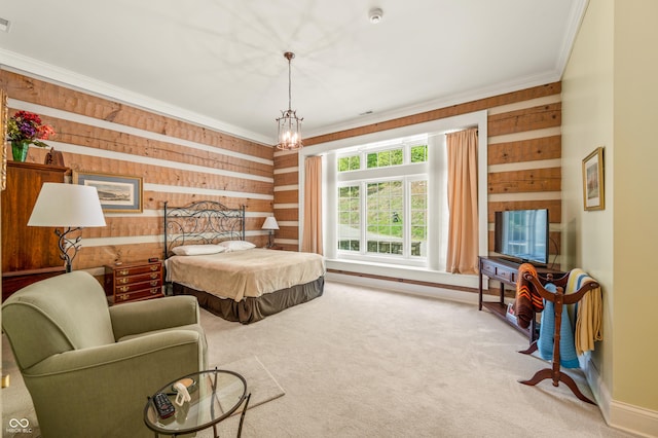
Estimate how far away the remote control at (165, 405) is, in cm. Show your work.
Opposite edges: (158, 392), (169, 417)
Real size parallel to the image plane ≈ 13.2 cm
Apparent size = √((169 − 158)² + (417 − 392)²) = 27 px
Focal length ≈ 300 px
Distance from the camera = focal length × real size ÷ apparent size = 300 × 13.2 ÷ 27 = 146.7 cm
